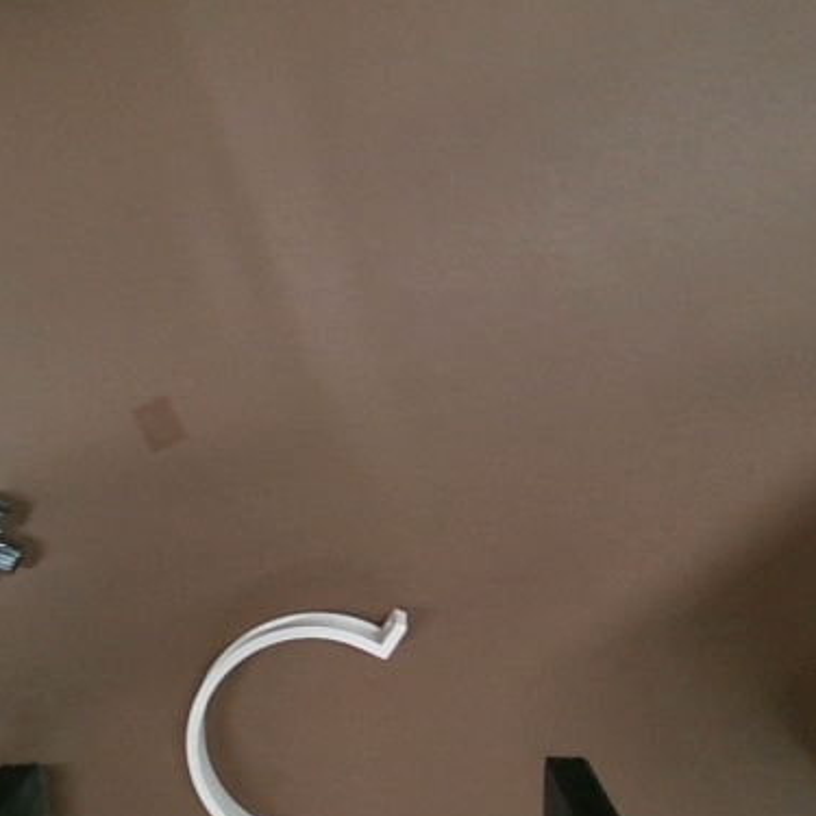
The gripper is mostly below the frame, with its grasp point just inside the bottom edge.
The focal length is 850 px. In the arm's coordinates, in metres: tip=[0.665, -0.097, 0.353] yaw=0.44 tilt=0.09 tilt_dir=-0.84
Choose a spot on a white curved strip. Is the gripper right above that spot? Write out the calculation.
White curved strip: pixel (373, 638)
Spot straight below the gripper: (320, 455)
Error right in the image: about 0.030 m
Error up in the image: about -0.112 m
Image right, in the arm's axes = (cos(yaw), sin(yaw)) = (cos(0.44), sin(0.44)) = (0.905, 0.426)
Image up, in the arm's axes = (-sin(yaw), cos(yaw)) = (-0.426, 0.905)
Move = error right * image right + error up * image up = 0.030 * (0.905, 0.426) + (-0.112) * (-0.426, 0.905) = (0.075, -0.089) m
Target = tip + move = (0.665, -0.097) + (0.075, -0.089) = (0.740, -0.186) m
Length of the move = sqrt(0.075^2 + (-0.089)^2) = 0.116 m
Lined up (within 0.02 m)? 0.116 >= 0.02, so no
